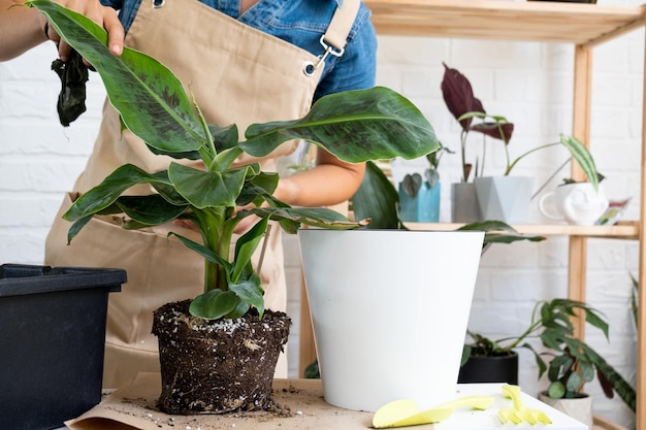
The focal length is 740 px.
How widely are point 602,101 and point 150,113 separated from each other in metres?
1.84

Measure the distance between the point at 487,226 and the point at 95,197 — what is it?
3.33 ft

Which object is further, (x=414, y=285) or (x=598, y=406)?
(x=598, y=406)

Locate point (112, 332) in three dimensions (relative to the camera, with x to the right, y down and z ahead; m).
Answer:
(-0.32, 0.18, 1.14)

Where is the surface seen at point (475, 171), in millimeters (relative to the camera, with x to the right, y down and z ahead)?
(416, -119, 2033)

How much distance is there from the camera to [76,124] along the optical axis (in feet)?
6.27

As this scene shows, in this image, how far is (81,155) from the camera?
6.29ft

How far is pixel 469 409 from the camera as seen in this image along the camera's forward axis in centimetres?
70

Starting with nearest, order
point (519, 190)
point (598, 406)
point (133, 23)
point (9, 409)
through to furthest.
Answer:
point (9, 409) → point (133, 23) → point (519, 190) → point (598, 406)

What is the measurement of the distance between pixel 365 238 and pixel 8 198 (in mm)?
1475

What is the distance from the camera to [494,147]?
2096 mm

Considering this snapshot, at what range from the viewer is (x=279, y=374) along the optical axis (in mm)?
1211

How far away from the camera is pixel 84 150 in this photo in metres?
1.92

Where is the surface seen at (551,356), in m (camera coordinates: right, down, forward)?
(0.66, 0.41, 2.15)

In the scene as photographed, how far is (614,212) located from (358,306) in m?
1.42

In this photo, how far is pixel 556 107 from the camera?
2.13 meters

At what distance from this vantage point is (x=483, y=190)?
1.82 metres

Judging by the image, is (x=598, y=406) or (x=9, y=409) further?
(x=598, y=406)

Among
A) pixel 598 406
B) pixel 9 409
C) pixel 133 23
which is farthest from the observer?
pixel 598 406

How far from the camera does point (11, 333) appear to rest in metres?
0.59

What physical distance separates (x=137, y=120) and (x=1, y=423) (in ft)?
0.87

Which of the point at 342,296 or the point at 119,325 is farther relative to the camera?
the point at 119,325

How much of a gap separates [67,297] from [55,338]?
37mm
